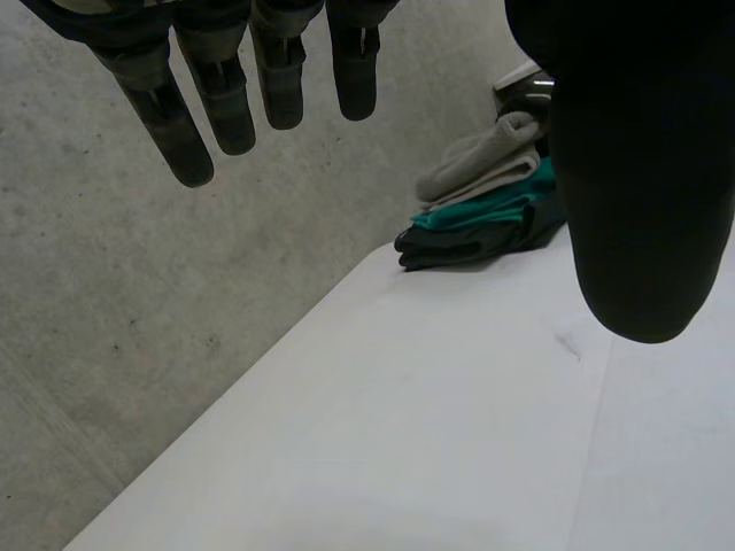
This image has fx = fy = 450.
[request] how far away is the surface at (x=512, y=429) from the camera in this shot
[1] 216 millimeters [2] 793 millimeters [3] 333 millimeters [4] 514 millimeters
[reply] 3
[request] Is it the surface at (x=533, y=206) or the surface at (x=588, y=481) that's farther from the camera?
[1] the surface at (x=588, y=481) [2] the surface at (x=533, y=206)
[reply] 2
[request] What distance is the surface at (x=498, y=245) from the camera at?
[1] 598 millimeters [2] 288 millimeters
[reply] 1
